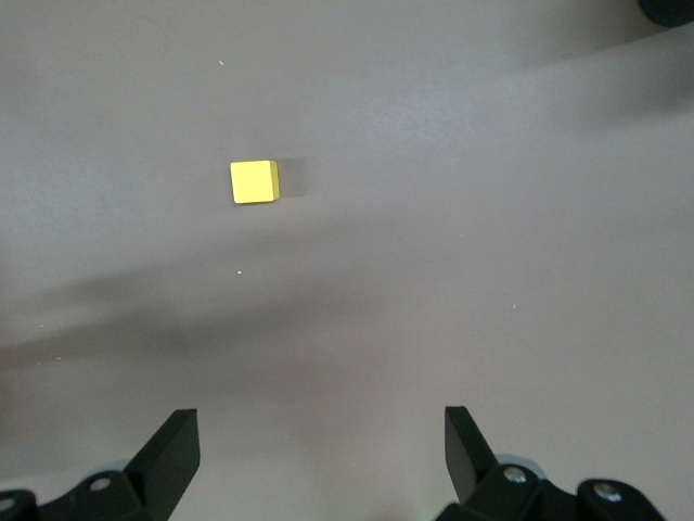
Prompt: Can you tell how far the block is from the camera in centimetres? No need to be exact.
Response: approximately 51 centimetres

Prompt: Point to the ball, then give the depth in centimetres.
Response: I can't spot any ball.

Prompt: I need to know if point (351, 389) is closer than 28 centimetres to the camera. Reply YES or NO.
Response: NO

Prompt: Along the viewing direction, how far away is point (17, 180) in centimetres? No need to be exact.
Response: approximately 58 centimetres

